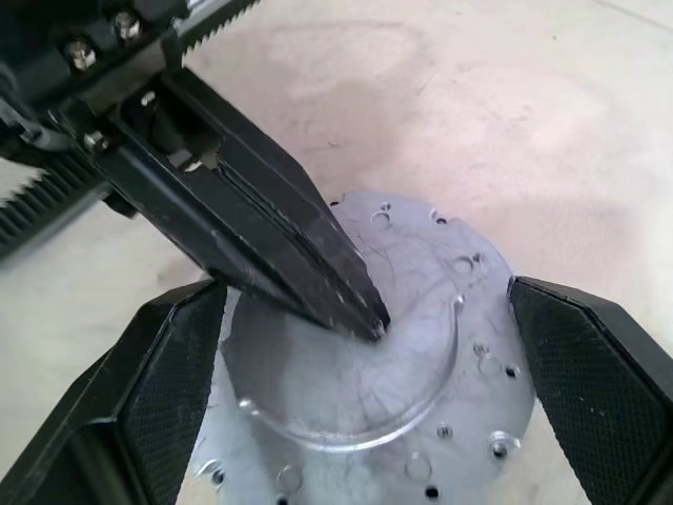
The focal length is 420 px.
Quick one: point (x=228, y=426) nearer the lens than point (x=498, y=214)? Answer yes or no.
yes

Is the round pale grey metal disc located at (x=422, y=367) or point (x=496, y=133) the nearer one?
I'd say the round pale grey metal disc located at (x=422, y=367).

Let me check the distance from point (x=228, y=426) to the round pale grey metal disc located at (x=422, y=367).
4.5 cm or so.

